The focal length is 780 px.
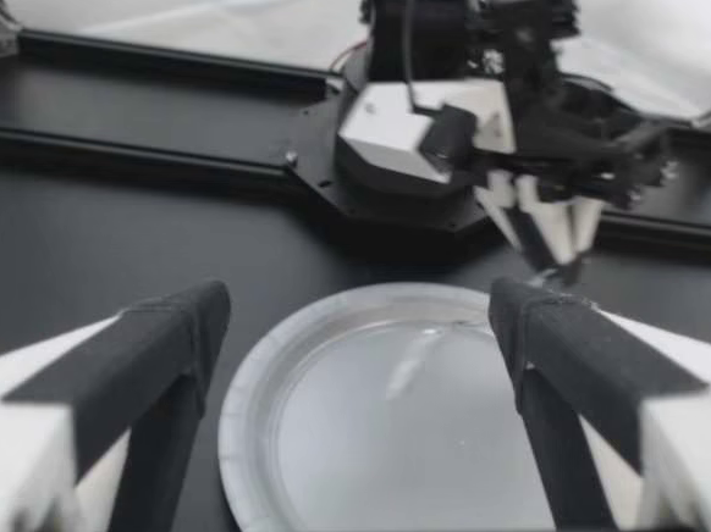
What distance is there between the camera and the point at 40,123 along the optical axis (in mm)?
680

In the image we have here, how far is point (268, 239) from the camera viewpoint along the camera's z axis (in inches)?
23.37

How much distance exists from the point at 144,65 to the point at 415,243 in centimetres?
34.4

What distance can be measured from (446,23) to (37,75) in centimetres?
43.0

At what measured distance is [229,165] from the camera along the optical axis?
63.4 centimetres

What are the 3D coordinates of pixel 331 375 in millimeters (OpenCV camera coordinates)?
(-15, 70, 498)

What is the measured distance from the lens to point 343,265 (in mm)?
578

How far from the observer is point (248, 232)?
1.962ft

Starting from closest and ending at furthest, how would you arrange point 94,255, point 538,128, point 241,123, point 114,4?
point 538,128, point 94,255, point 241,123, point 114,4

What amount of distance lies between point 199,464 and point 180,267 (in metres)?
0.166

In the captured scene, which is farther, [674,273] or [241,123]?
[241,123]

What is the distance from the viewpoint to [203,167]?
63.4 cm

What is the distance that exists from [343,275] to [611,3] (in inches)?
18.40

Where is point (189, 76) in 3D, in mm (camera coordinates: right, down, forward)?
(-160, -184, 756)

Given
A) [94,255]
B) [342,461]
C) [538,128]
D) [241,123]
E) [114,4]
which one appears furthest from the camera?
[114,4]

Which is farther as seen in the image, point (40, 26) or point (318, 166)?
point (40, 26)

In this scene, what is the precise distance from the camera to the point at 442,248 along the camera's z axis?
60.1 centimetres

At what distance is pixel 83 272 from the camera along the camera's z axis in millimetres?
552

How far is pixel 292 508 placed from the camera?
0.428 m

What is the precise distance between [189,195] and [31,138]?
142mm

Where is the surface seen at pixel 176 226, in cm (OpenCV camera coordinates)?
(-13.6, -3.0, 59.6)

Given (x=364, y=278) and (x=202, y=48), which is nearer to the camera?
(x=364, y=278)

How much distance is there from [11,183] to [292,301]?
25.4 centimetres
